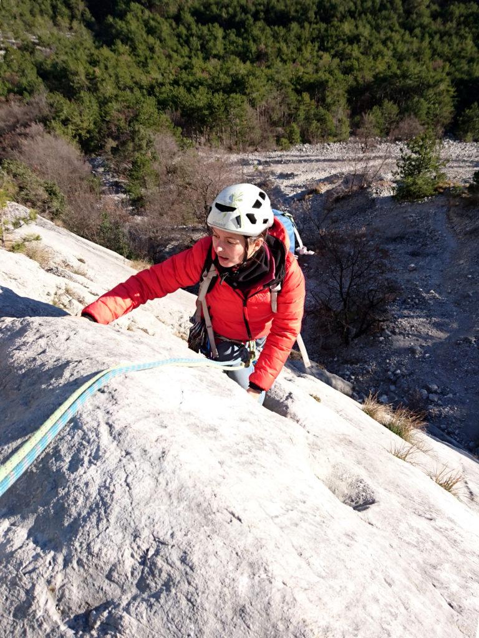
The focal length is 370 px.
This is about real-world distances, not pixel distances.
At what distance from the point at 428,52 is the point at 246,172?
96.2ft

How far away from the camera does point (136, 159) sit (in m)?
23.8

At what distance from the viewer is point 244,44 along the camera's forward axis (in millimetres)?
44281

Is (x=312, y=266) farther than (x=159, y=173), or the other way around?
(x=159, y=173)

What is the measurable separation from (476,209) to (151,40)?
45541 millimetres

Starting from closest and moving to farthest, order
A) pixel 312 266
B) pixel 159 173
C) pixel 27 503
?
pixel 27 503 → pixel 312 266 → pixel 159 173

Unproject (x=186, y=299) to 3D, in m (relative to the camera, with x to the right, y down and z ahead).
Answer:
(-1.37, -0.51, 9.44)

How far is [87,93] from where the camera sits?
106ft

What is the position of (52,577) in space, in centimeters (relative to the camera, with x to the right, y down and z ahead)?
(-66, 92, 130)

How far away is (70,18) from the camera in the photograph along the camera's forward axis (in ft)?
171

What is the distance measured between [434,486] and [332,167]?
27.5 metres

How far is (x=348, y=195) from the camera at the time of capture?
2178cm

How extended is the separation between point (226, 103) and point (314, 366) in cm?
3002

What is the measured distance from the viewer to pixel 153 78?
36.3 meters

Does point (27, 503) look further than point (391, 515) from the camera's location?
No

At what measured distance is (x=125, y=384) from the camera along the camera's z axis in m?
1.89

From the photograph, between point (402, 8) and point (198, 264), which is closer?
point (198, 264)

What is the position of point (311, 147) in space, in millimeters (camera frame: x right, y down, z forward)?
(6347, -15086, 32344)

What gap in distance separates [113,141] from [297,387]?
30.6 metres

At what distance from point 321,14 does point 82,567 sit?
6377 cm

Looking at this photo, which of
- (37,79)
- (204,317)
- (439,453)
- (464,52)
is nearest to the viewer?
(204,317)

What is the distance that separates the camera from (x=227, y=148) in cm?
3180

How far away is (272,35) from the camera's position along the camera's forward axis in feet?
151
